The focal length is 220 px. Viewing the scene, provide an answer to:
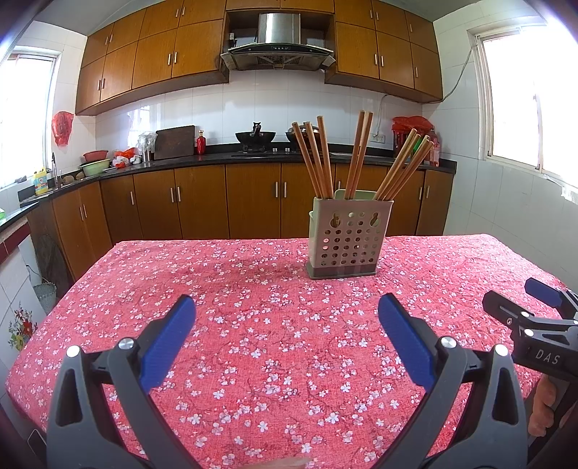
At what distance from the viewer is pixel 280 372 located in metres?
0.205

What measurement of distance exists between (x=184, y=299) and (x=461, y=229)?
211.2cm

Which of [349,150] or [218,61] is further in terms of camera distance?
[349,150]

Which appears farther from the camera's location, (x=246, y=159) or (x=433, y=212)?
(x=433, y=212)

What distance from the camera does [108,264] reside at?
0.363m

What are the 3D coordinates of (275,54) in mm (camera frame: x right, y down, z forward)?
(-96, -1374, 1263)

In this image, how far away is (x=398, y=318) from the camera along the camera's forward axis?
8.7cm

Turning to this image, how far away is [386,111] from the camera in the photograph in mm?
1830

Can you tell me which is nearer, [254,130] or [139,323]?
[139,323]

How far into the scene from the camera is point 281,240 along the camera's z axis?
50.7 cm

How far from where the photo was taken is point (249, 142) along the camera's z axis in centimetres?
154.6

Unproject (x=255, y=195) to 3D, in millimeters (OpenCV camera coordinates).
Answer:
(-220, -274, 1496)

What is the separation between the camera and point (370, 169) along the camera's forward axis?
149.0cm

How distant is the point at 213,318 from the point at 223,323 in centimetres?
1.6

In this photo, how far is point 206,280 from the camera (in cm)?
35.7

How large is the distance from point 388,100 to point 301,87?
2.943ft

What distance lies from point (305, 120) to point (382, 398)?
207.0 centimetres

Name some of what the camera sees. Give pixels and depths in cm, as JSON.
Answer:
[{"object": "grey perforated utensil holder", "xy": [347, 238], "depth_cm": 35.2}, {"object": "dark counter", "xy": [217, 158], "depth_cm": 141.5}, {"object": "red floral tablecloth", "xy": [253, 325], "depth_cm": 27.0}]
